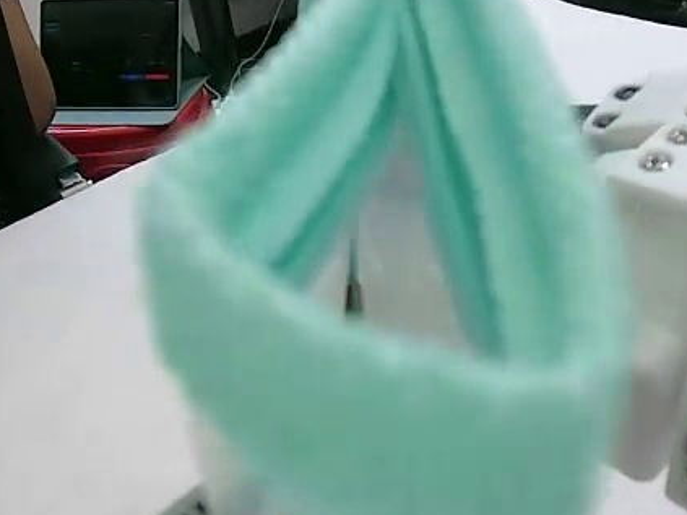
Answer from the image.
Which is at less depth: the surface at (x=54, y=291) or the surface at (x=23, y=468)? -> The surface at (x=23, y=468)
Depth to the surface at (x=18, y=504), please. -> 26.8 centimetres
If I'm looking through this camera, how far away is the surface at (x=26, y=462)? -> 28.2 centimetres
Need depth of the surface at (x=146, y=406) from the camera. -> 29.3 centimetres
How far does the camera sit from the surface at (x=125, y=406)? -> 29.4 centimetres
